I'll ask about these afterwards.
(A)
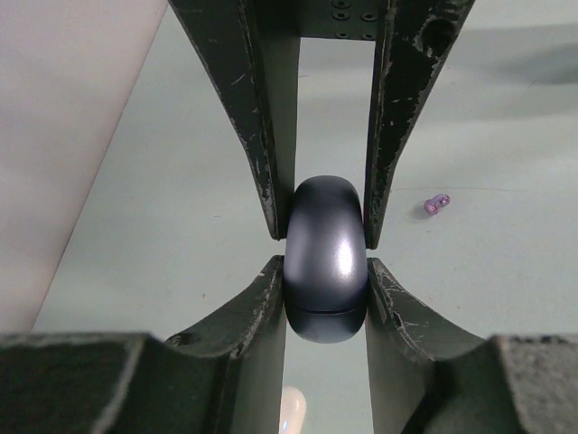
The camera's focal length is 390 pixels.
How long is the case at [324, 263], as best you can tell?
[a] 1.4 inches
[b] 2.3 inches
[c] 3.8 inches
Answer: [b]
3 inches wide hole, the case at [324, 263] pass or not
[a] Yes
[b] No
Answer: [a]
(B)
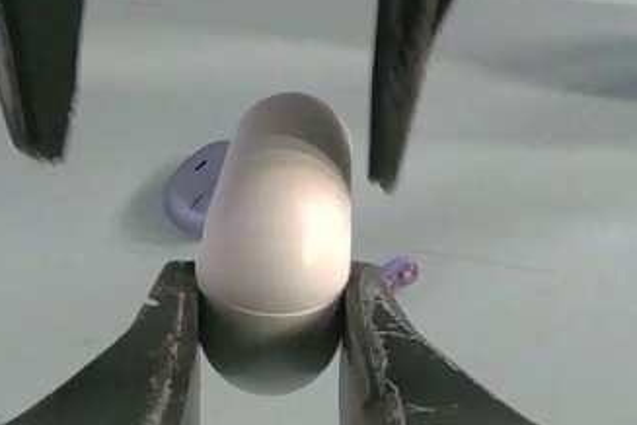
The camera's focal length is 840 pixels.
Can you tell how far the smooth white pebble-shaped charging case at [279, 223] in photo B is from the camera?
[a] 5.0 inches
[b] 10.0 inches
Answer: [a]
